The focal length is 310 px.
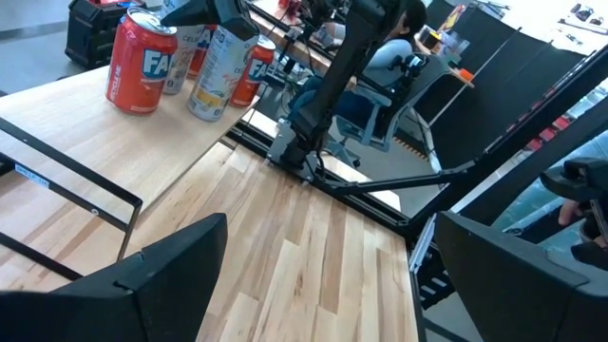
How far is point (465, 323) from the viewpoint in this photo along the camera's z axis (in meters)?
2.075

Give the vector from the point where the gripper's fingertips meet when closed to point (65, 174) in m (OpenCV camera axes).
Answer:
(-0.251, -0.018, 0.194)

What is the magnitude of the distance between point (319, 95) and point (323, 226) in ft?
0.936

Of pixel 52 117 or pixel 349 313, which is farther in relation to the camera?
pixel 349 313

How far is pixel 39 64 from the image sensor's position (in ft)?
5.732

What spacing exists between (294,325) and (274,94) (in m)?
2.425

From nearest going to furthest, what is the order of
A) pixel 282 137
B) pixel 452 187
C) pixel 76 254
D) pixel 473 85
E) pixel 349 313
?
1. pixel 76 254
2. pixel 349 313
3. pixel 452 187
4. pixel 282 137
5. pixel 473 85

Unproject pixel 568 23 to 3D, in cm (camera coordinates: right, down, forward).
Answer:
(287.1, -164.5, 333.0)

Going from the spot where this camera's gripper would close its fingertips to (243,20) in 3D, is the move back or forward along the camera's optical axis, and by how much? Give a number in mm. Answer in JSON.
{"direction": "forward", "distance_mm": 214}

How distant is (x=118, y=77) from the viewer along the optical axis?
1.239 feet

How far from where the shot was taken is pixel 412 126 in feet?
15.231

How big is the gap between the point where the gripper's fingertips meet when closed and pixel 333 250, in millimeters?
562

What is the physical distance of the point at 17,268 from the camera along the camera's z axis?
354 mm

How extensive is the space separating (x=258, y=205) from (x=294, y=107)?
0.235m

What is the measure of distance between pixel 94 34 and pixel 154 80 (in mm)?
1870

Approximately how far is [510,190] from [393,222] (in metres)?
2.500

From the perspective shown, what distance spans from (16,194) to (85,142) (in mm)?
166

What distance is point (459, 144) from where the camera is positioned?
3842 millimetres

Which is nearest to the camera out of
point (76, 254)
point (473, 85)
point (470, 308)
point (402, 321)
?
point (470, 308)

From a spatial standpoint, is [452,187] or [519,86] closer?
[452,187]

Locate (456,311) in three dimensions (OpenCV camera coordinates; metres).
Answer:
(1.048, 0.956, 2.122)

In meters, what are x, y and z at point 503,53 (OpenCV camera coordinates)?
(2.730, -1.655, 4.195)

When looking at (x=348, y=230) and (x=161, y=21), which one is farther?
(x=348, y=230)

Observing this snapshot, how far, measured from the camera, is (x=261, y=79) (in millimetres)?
540

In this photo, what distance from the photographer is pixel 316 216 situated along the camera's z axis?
0.701 metres

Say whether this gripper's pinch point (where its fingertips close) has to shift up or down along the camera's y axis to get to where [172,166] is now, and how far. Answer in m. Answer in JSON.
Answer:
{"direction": "up", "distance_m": 0.028}

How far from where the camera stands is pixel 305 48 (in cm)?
161.2
